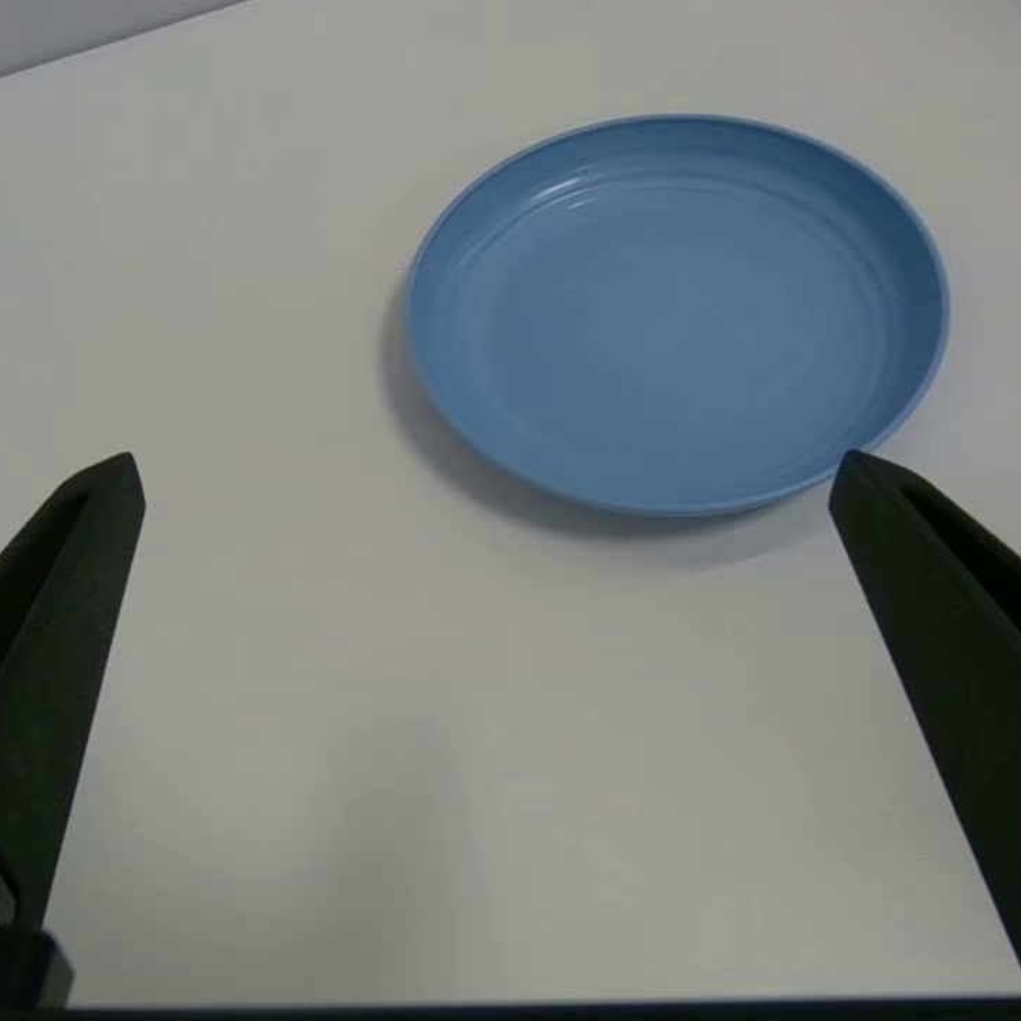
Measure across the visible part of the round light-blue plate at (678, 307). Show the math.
True size: about 19.4 cm
Edges: (407, 316), (946, 316)
Apparent size = 946 - 407 = 539 px
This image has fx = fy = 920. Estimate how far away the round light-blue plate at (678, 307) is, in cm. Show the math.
Depth = focal length * true size / apparent size = 920 * 19.4 / 539 = 33.1 cm
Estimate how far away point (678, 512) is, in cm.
30.3
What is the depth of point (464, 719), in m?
0.30
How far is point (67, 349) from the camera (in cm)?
42.0
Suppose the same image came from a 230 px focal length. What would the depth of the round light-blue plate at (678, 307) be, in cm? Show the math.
Depth = focal length * true size / apparent size = 230 * 19.4 / 539 = 8.3 cm
